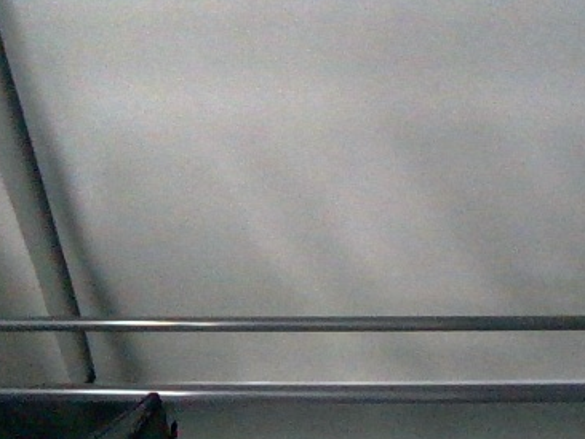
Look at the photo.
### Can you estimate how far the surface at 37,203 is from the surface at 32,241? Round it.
0.1 meters

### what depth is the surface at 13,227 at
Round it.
1.5 meters

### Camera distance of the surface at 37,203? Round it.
1.5 meters

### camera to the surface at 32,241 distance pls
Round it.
1.5 meters

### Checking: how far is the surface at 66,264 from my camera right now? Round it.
1.7 meters

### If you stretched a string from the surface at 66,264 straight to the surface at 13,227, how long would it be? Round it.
0.2 meters

